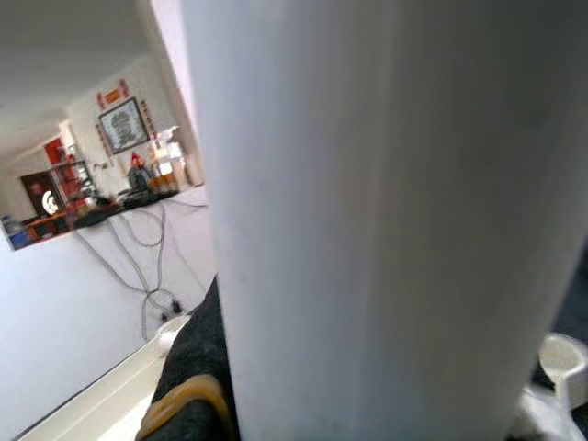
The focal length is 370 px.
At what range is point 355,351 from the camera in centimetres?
5.7

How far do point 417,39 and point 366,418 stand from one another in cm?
5.7

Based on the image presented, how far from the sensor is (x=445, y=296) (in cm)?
5.2

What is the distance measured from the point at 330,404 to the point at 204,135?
48mm

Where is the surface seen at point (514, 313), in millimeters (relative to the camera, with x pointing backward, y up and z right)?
(-55, -14, 33)

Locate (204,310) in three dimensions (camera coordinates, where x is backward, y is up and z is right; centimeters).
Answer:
(-7.6, -1.9, -1.8)

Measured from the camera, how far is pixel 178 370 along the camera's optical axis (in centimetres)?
6.5

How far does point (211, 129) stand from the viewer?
56mm

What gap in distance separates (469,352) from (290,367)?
0.091ft

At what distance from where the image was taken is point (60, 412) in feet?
1.288

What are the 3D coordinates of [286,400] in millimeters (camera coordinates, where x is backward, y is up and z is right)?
(-63, -31, -1)

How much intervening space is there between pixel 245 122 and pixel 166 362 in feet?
0.156

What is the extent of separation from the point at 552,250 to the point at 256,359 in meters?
0.048

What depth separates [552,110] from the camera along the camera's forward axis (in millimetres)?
44

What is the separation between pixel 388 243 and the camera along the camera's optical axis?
0.050m

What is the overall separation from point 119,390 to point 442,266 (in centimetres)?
47.1

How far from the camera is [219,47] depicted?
4.8cm

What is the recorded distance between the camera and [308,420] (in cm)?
6.3
